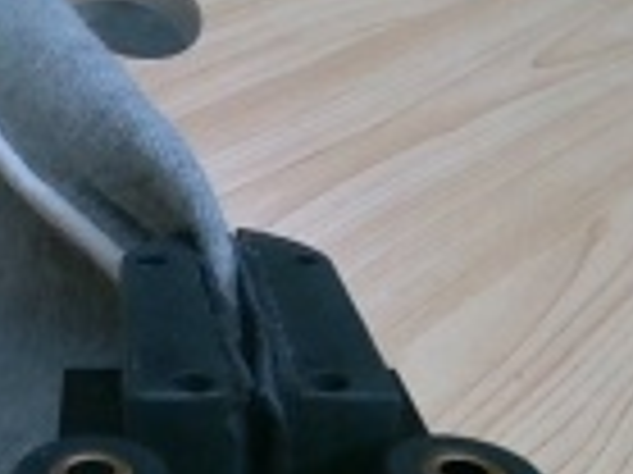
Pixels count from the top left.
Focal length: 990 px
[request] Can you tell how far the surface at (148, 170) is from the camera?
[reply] 4.8 inches or so.
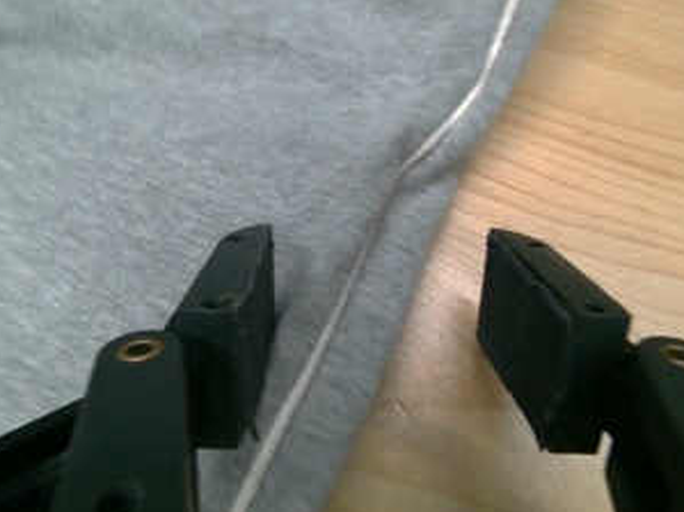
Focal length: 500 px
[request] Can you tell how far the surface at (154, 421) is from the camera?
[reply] 2.1 inches or so.
